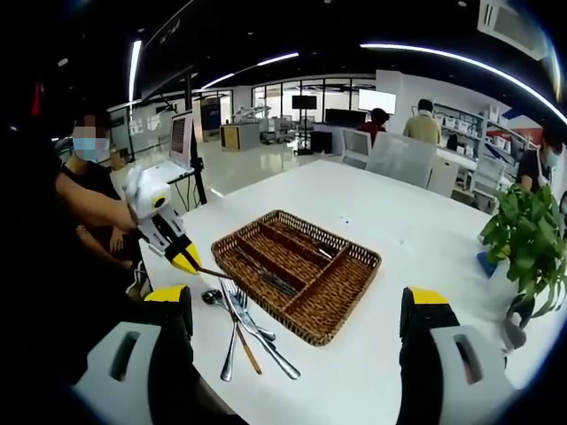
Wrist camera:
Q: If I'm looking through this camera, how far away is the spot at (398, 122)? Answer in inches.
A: 171.0
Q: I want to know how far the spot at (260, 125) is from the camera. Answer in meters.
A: 5.261
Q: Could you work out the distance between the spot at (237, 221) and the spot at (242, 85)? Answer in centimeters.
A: 703.5
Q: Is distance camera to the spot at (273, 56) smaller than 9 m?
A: Yes
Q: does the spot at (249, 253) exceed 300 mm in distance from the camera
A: Yes
